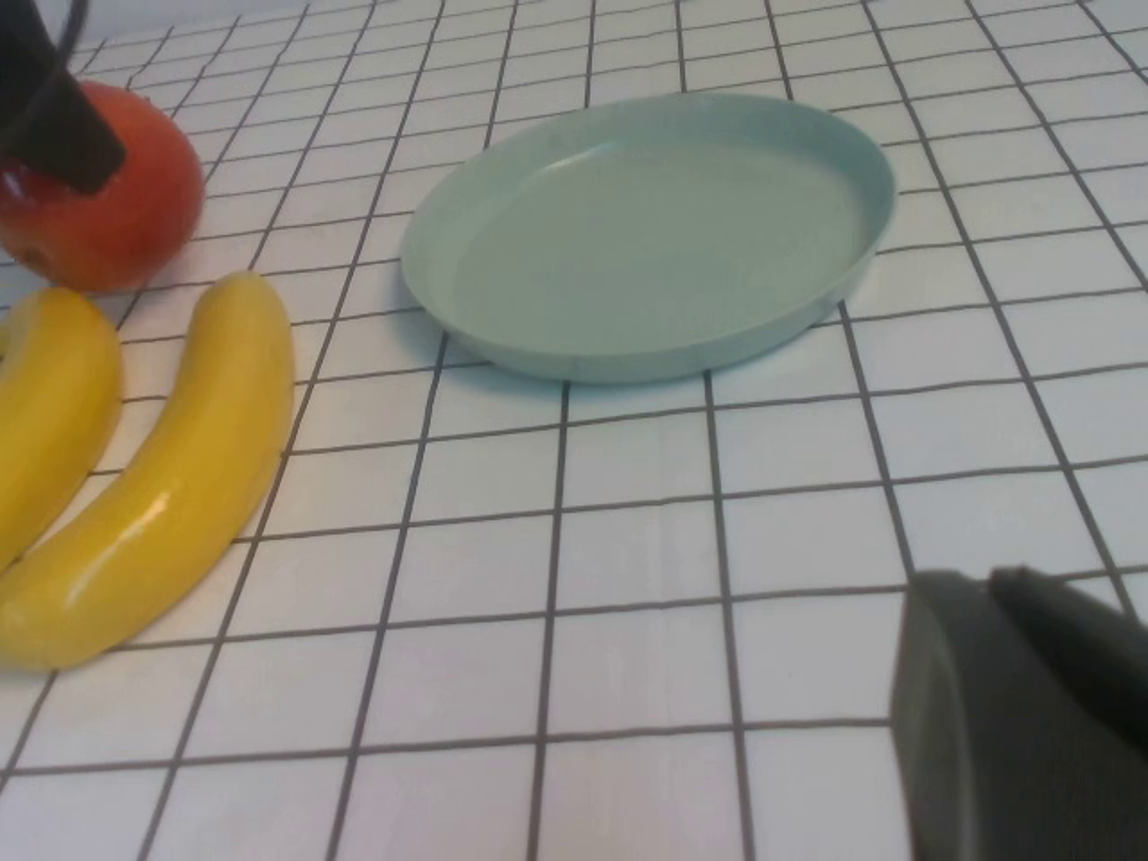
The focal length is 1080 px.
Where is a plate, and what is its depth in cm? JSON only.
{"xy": [659, 237], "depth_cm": 48.6}
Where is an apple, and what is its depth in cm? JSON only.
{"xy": [104, 241], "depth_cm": 46.2}
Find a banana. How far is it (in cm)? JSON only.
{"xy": [153, 533], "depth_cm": 34.1}
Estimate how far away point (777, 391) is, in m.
0.39
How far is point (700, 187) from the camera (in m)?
0.52
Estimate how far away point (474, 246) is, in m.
0.51
